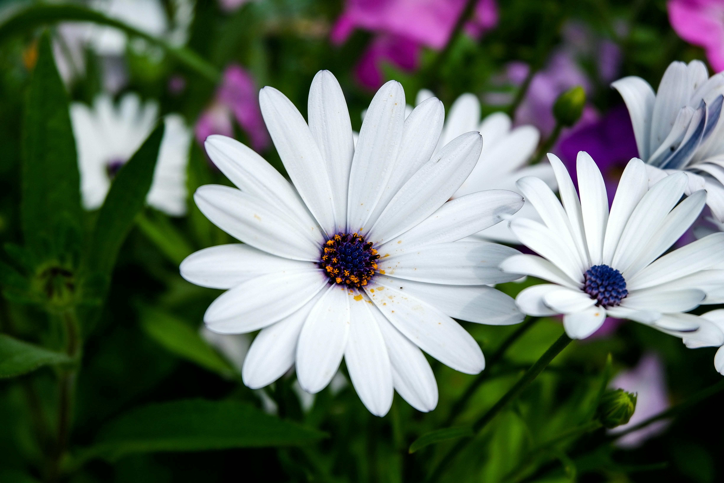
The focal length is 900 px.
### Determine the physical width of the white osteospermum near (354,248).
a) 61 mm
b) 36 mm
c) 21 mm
a

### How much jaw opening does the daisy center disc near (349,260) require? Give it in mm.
11 mm.

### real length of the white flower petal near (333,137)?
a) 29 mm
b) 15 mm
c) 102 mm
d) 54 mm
a

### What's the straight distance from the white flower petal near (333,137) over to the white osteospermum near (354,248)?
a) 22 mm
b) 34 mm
a

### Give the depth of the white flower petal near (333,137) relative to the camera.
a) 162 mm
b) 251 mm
a

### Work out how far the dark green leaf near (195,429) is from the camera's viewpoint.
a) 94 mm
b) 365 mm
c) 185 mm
c

